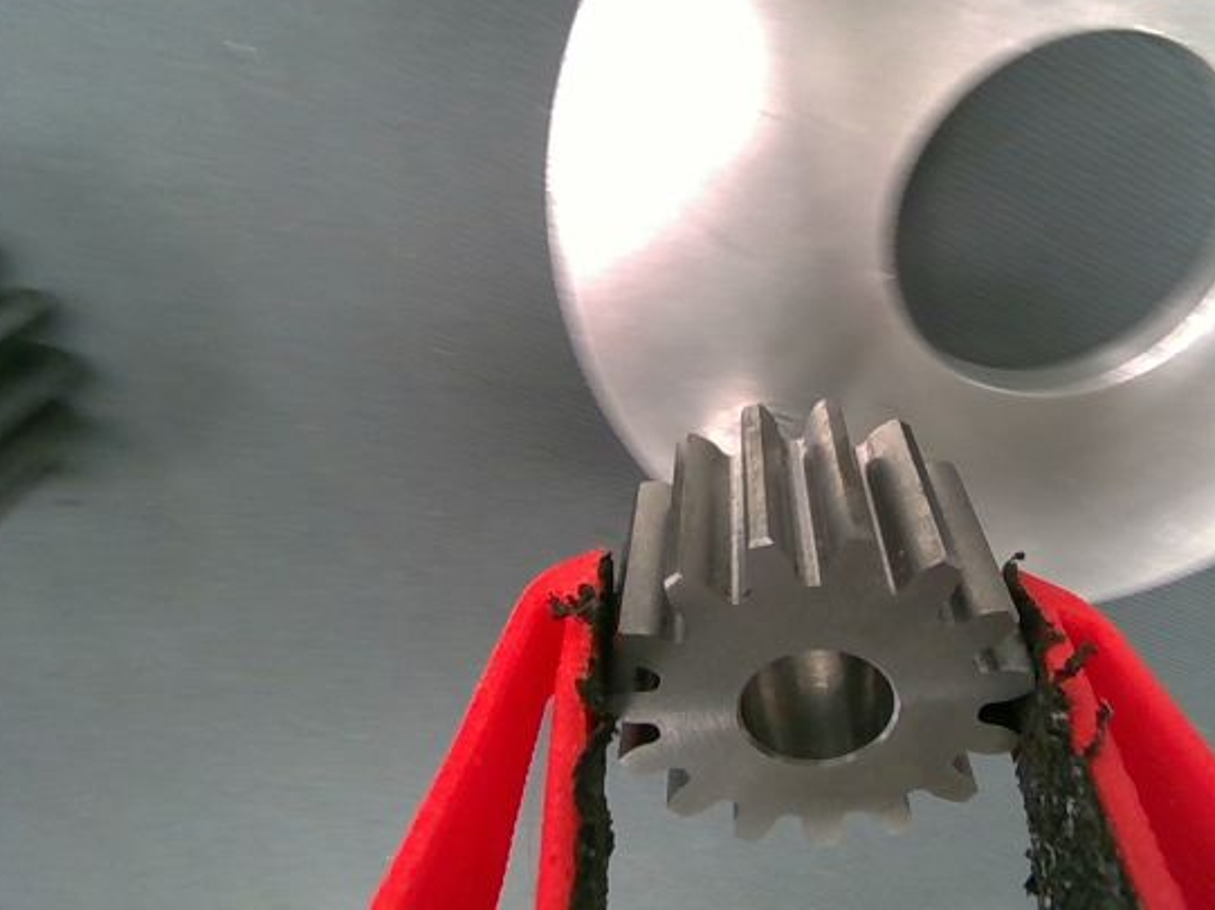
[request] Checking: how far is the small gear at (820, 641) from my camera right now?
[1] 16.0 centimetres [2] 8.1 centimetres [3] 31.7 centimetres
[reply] 2
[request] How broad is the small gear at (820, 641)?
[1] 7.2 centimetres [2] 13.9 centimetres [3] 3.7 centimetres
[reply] 3
